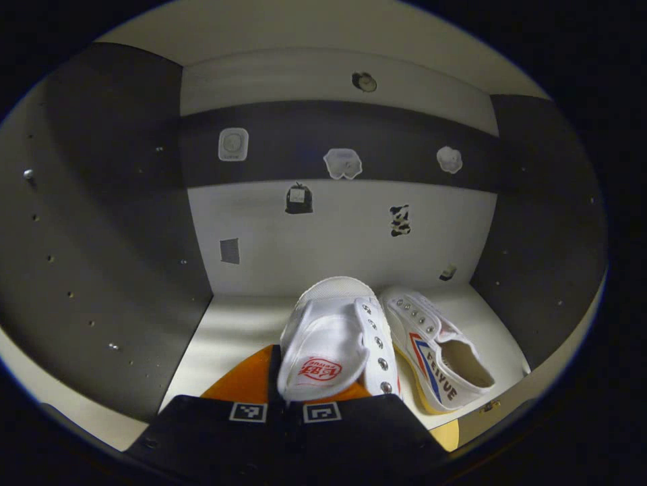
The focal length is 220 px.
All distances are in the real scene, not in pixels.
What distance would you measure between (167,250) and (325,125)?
244 millimetres

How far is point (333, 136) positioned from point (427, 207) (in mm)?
167

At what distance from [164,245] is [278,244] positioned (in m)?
0.15

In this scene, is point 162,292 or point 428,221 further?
point 428,221

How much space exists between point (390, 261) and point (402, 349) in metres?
0.15

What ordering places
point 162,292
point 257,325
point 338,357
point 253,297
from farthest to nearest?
1. point 253,297
2. point 257,325
3. point 162,292
4. point 338,357

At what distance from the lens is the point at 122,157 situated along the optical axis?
10.4cm

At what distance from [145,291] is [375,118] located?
331 mm

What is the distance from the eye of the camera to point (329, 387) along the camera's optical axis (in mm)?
84

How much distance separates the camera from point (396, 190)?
10.43 inches

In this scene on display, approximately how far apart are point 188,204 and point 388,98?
1.007 ft

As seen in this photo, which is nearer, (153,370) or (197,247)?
(153,370)

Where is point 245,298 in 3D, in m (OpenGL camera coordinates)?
(-0.125, -0.103, -0.326)

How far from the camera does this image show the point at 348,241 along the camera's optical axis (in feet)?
0.97

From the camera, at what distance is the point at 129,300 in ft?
0.39

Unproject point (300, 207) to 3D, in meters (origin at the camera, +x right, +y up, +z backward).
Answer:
(-0.029, 0.051, -0.267)

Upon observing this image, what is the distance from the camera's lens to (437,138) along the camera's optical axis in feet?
0.76

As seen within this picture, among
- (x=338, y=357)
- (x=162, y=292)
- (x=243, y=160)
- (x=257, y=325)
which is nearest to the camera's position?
(x=338, y=357)

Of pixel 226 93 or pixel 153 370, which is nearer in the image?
pixel 153 370

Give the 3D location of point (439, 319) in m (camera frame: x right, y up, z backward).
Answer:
(0.136, -0.095, -0.206)

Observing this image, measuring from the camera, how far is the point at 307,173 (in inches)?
9.75

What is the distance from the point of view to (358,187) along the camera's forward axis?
0.26 m

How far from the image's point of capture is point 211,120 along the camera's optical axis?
0.658 ft
